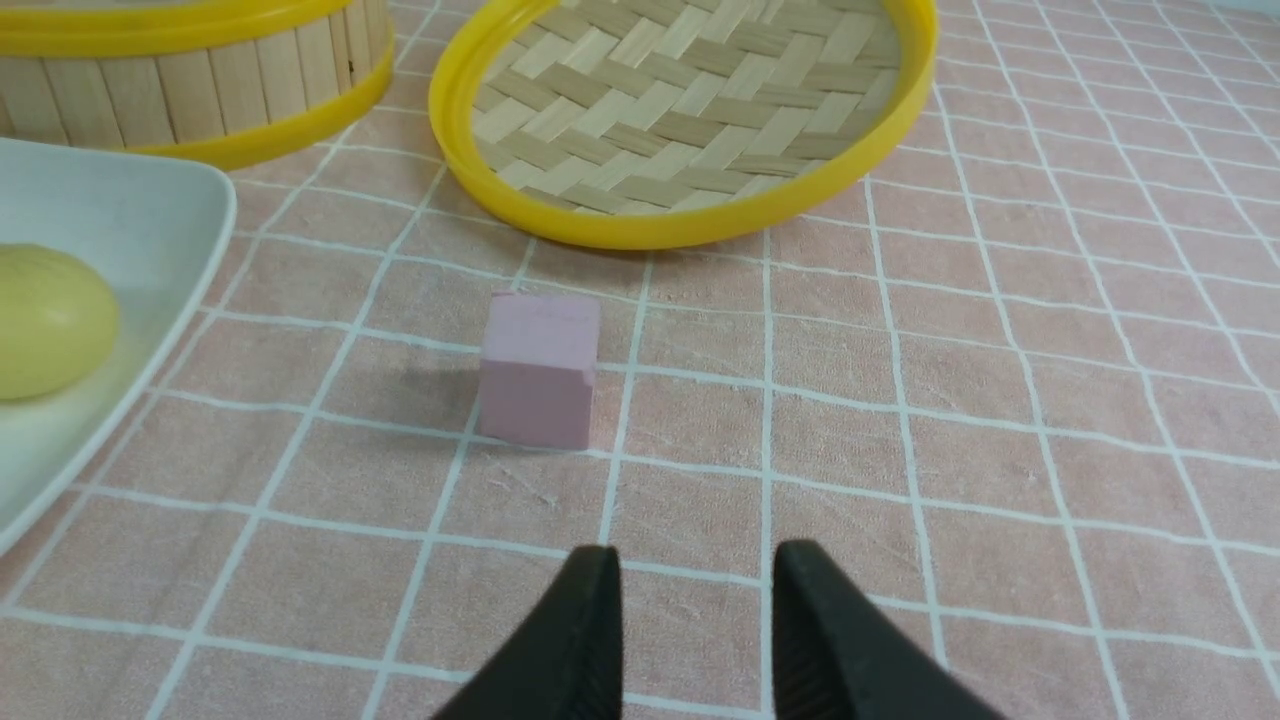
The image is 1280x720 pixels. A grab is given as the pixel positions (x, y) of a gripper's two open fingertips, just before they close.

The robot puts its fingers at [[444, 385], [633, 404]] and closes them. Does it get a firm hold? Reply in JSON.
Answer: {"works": true}

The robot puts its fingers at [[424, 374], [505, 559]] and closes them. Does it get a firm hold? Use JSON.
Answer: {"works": false, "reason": "slips"}

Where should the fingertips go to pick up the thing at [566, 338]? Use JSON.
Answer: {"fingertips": [[451, 385], [625, 398]]}

